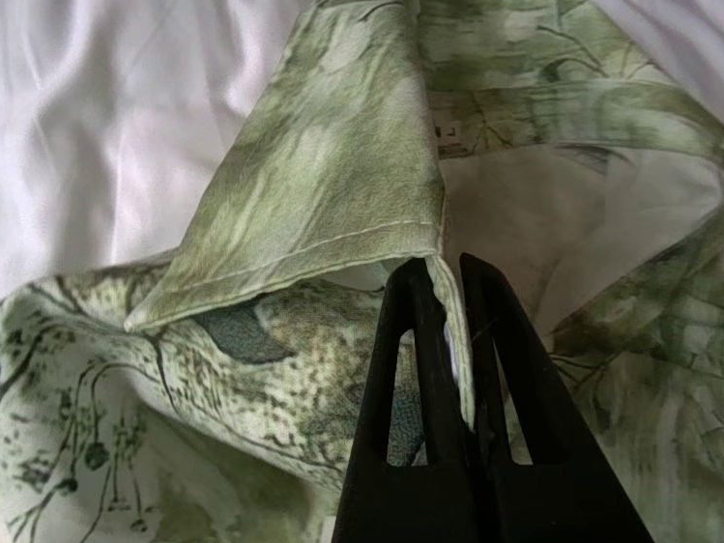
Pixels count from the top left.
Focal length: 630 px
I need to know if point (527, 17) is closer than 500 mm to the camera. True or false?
true

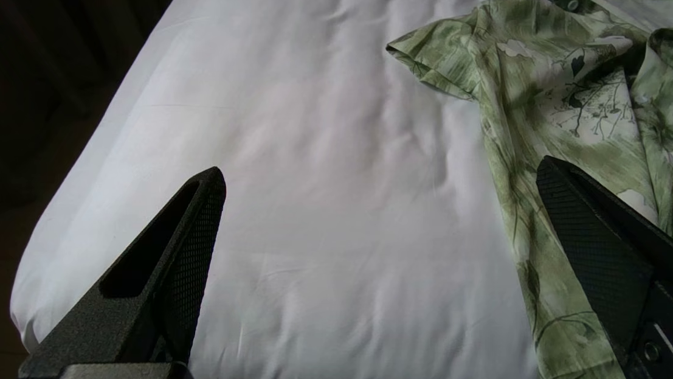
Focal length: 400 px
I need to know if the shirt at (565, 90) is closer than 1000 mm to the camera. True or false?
true

